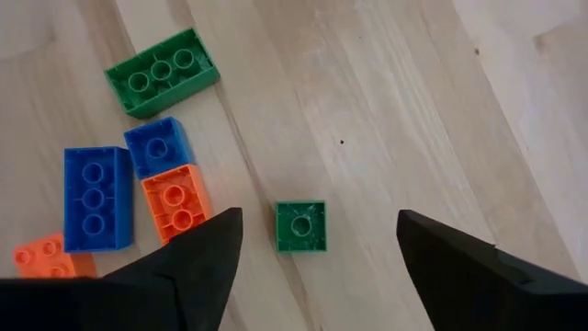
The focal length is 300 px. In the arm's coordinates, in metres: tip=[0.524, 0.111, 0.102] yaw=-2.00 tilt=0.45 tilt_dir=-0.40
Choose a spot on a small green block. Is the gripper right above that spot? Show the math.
Small green block: at (300, 226)
Going straight down, the gripper lands at: (314, 207)
Gap right in the picture ~ -0.008 m
Gap up in the picture ~ -0.013 m
Picture right, in the arm's axes = (cos(yaw), sin(yaw)) = (cos(-2.00), sin(-2.00)) = (-0.416, -0.909)
Picture up, in the arm's axes = (-sin(yaw), cos(yaw)) = (0.909, -0.416)
Move = gap right * picture right + gap up * picture up = -0.008 * (-0.416, -0.909) + (-0.013) * (0.909, -0.416) = (-0.008, 0.013) m
New position = tip + move = (0.524, 0.111) + (-0.008, 0.013) = (0.516, 0.124) m
Length of the move = sqrt((-0.008)**2 + 0.013**2) = 0.015 m
Lined up (within 0.02 m)? 0.015 < 0.02, so yes
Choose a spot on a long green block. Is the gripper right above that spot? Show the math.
Long green block: at (163, 72)
Going straight down, the gripper lands at: (314, 207)
Gap right in the picture ~ -0.101 m
Gap up in the picture ~ 0.090 m
Picture right, in the arm's axes = (cos(yaw), sin(yaw)) = (cos(-2.00), sin(-2.00)) = (-0.416, -0.909)
Picture up, in the arm's axes = (-sin(yaw), cos(yaw)) = (0.909, -0.416)
Move = gap right * picture right + gap up * picture up = -0.101 * (-0.416, -0.909) + 0.090 * (0.909, -0.416) = (0.124, 0.054) m
New position = tip + move = (0.524, 0.111) + (0.124, 0.054) = (0.648, 0.165) m
Length of the move = sqrt(0.124**2 + 0.054**2) = 0.135 m
Lined up (within 0.02 m)? 0.135 >= 0.02, so no
